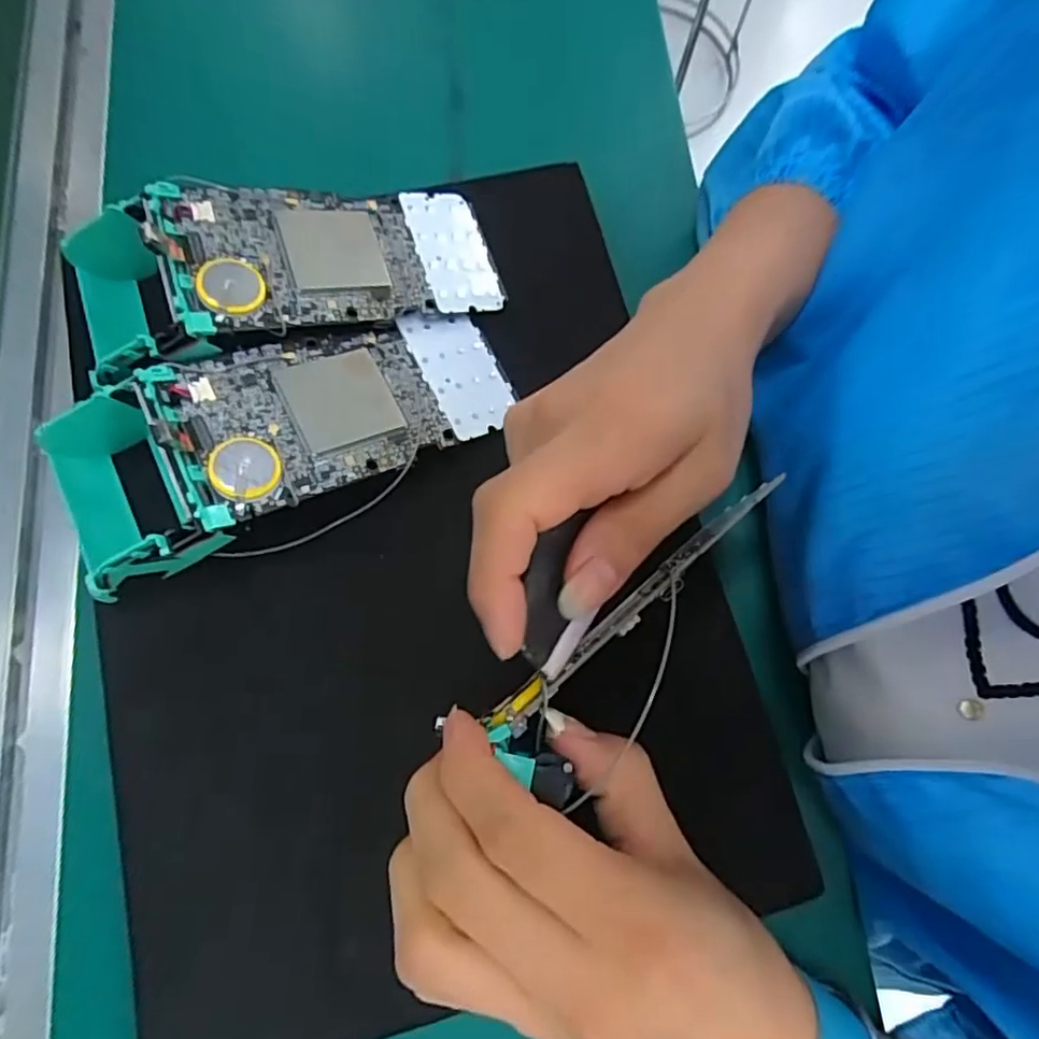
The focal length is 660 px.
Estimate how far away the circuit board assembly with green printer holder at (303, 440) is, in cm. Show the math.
Edge pixels: (69, 514), (479, 329)
Actual size: about 17.9 cm
Size in the image = sqrt((479 - 69)^2 + (514 - 329)^2) = 450 px
Distance from the camera = focal length * actual size / size in the image = 660 * 17.9 / 450 = 26.3 cm
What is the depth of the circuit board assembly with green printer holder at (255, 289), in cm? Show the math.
Edge pixels: (79, 272), (465, 199)
Actual size: about 17.0 cm
Size in the image = sqrt((465 - 79)^2 + (272 - 199)^2) = 393 px
Distance from the camera = focal length * actual size / size in the image = 660 * 17.0 / 393 = 28.5 cm
